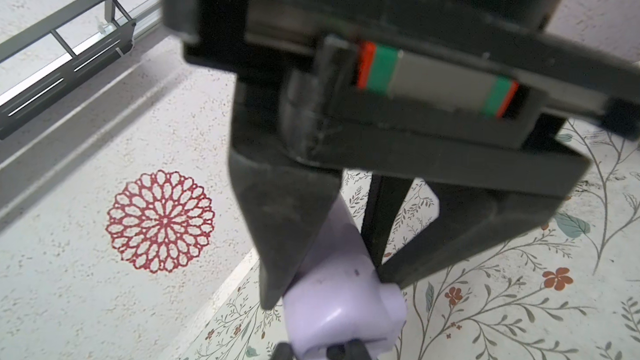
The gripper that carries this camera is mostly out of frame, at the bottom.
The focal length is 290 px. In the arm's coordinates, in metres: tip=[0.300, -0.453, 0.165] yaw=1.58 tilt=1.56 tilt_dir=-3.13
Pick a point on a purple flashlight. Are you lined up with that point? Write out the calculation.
Purple flashlight: at (333, 305)
Spot straight below the gripper: (325, 354)
Gap right in the picture ≈ 0.013 m
Gap up in the picture ≈ 0.001 m
Picture right, in the arm's axes = (cos(yaw), sin(yaw)) = (cos(1.58), sin(1.58)) = (-0.009, 1.000)
Picture up, in the arm's axes = (-sin(yaw), cos(yaw)) = (-1.000, -0.009)
Move = gap right × picture right + gap up × picture up = 0.013 × (-0.009, 1.000) + 0.001 × (-1.000, -0.009) = (-0.001, 0.013) m
Target = tip + move = (0.300, -0.453) + (-0.001, 0.013) = (0.299, -0.440) m
Distance to move = √((-0.001)² + 0.013²) = 0.013 m
Lined up (within 0.02 m)? 0.013 < 0.02, so yes
